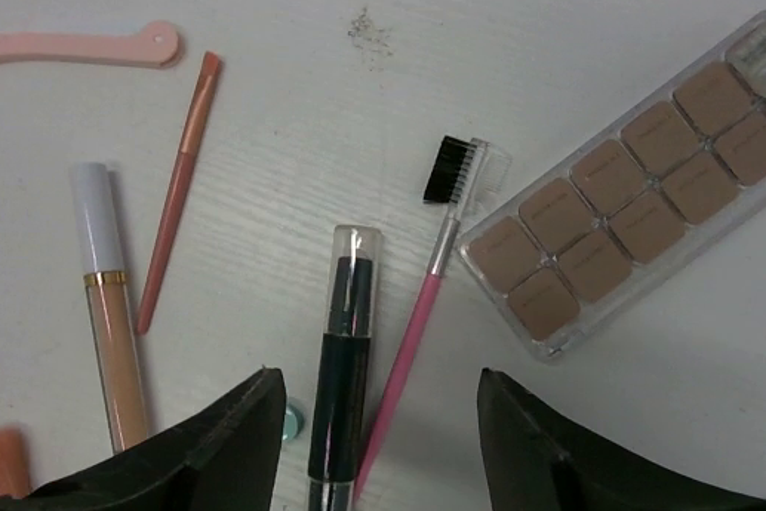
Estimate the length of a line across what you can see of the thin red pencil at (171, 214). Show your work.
Physical size: about 10.3 cm
Endpoints: (139, 333), (215, 54)
Size in the image = sqrt((215 - 139)^2 + (333 - 54)^2) = 289 px
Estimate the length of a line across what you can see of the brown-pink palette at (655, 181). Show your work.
Physical size: about 5.1 cm
Endpoints: (612, 123), (704, 247)
Size in the image = sqrt((704 - 612)^2 + (247 - 123)^2) = 154 px
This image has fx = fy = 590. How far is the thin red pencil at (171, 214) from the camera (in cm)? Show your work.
Distance = focal length * physical size / size in the image = 590 * 10.3 / 289 = 21.0 cm
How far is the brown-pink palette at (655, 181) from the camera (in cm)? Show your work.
Distance = focal length * physical size / size in the image = 590 * 5.1 / 154 = 19.5 cm
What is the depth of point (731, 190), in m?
0.187
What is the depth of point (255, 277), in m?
0.208
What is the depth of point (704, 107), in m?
0.187
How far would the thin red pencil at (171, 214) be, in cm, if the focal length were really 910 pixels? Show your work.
Distance = focal length * physical size / size in the image = 910 * 10.3 / 289 = 32.4 cm
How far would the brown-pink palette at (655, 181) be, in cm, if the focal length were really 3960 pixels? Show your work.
Distance = focal length * physical size / size in the image = 3960 * 5.1 / 154 = 131.1 cm
